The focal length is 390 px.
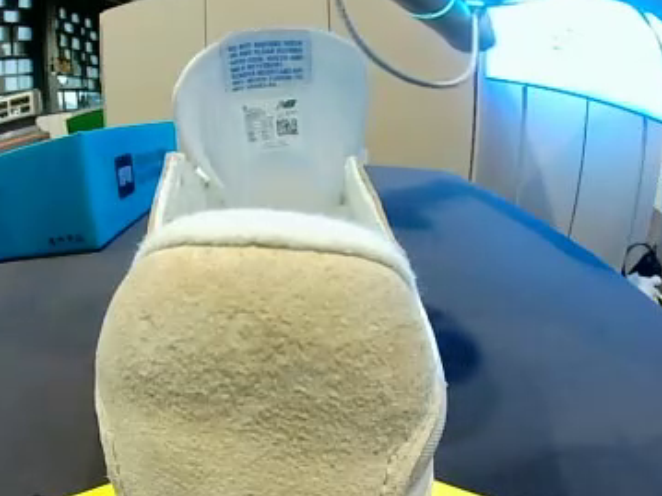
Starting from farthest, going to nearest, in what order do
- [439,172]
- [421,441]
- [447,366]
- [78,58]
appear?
[78,58], [439,172], [447,366], [421,441]

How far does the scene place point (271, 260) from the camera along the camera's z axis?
2.13 inches

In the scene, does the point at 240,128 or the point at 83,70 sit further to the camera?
the point at 83,70

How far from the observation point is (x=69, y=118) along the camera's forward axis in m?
3.63

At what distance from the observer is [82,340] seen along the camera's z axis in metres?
0.22

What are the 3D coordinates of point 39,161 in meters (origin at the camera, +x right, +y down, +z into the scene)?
(-0.317, -0.118, 0.344)

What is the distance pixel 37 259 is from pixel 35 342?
0.22 meters

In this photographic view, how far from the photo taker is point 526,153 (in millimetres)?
2130

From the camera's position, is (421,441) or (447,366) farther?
(447,366)

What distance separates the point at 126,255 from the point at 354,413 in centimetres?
39.5

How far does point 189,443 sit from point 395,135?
226.2 cm

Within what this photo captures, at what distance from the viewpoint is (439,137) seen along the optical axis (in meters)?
2.13

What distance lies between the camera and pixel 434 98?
2.06m

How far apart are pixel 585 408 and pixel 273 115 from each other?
224mm

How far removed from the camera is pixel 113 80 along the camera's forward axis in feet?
7.37

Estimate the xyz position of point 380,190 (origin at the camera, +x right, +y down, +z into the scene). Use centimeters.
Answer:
(9.0, -10.5, 69.9)

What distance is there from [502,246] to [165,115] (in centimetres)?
245.7

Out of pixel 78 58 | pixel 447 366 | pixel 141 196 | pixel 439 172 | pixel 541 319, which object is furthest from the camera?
pixel 78 58

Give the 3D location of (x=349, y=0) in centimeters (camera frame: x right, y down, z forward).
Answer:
(15.4, -145.0, 193.7)

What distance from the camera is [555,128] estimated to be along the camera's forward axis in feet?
6.73

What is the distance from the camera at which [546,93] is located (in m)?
1.98

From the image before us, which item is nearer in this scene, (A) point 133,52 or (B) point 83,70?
(A) point 133,52

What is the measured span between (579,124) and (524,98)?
0.60m
